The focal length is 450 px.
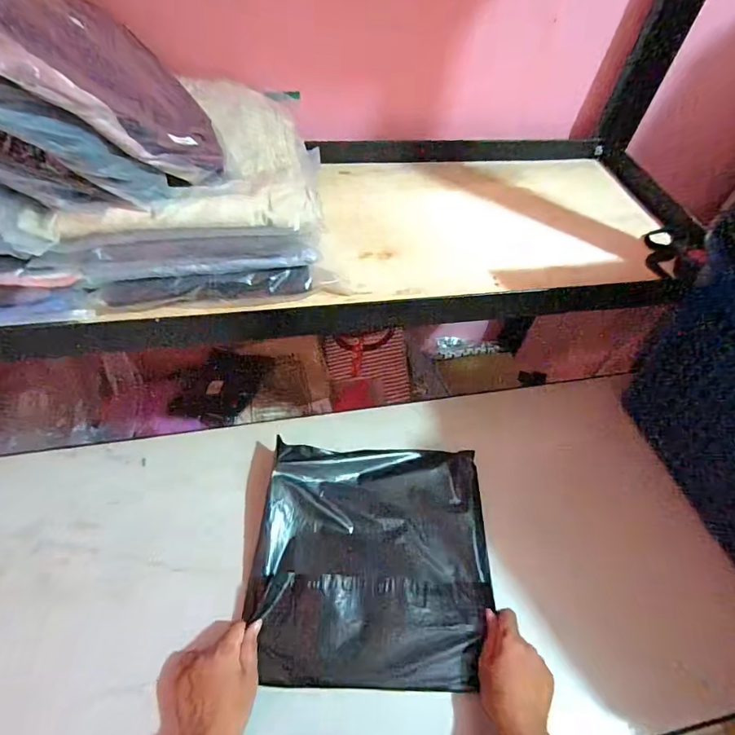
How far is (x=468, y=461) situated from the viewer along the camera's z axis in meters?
0.631

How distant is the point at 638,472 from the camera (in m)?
0.696

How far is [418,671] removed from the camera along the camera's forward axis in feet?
1.611

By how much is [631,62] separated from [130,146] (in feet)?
2.606

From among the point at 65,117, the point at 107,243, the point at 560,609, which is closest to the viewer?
the point at 65,117

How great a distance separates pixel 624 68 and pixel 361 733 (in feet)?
3.557

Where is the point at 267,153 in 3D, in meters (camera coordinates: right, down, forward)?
(-0.130, -0.278, 0.589)

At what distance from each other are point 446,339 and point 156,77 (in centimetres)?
93.7

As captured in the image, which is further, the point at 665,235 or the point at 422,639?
the point at 665,235

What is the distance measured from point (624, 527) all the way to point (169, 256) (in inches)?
29.85

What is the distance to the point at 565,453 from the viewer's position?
78.4 cm

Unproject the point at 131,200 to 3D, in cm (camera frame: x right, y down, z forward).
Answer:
(-24.9, -17.7, 47.7)

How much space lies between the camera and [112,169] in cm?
45.1

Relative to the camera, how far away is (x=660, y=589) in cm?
65.6

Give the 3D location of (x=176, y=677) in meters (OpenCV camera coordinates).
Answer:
(-0.189, 0.307, 0.448)

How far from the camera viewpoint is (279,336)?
1117 mm

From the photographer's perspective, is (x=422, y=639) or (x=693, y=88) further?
(x=693, y=88)

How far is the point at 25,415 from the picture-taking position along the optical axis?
3.069ft

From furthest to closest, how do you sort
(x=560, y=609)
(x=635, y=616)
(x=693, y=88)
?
(x=693, y=88) → (x=560, y=609) → (x=635, y=616)

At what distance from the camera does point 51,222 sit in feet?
1.586

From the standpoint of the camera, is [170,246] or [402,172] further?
[402,172]

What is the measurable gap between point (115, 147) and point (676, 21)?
820mm

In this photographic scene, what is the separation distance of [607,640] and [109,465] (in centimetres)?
76.9
